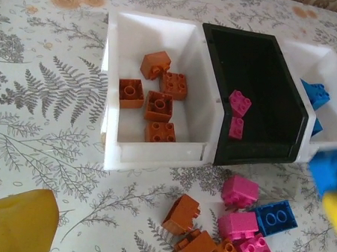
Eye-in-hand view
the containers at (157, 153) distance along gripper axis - 7.0 inches
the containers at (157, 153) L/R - left
